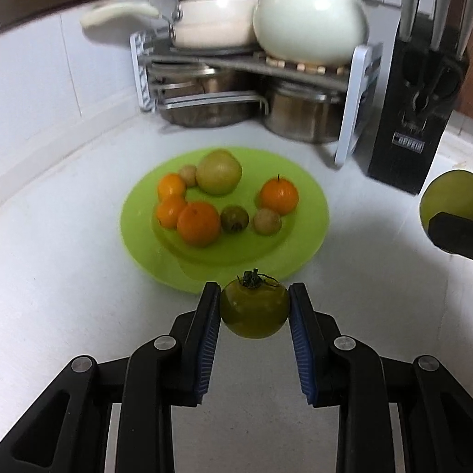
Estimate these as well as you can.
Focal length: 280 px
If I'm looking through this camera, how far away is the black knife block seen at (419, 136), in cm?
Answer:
29.5 cm
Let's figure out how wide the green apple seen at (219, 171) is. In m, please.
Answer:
0.051 m
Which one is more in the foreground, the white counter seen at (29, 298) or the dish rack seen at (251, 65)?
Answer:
The white counter
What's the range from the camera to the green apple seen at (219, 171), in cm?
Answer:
29.6 cm
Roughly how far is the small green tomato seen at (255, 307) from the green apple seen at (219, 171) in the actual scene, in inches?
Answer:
8.4 in
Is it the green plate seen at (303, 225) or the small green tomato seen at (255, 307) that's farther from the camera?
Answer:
The green plate
